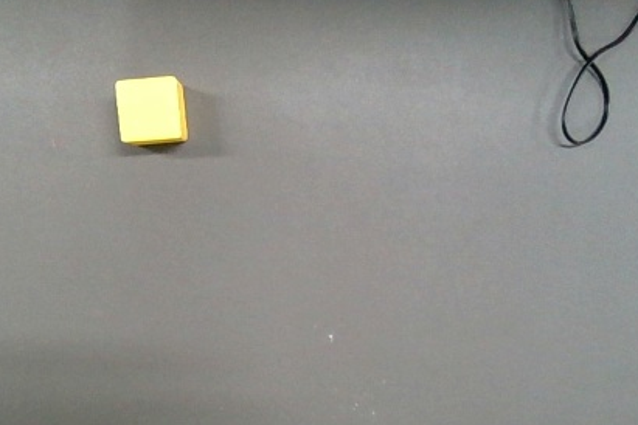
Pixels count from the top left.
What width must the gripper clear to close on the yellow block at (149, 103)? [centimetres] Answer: 5
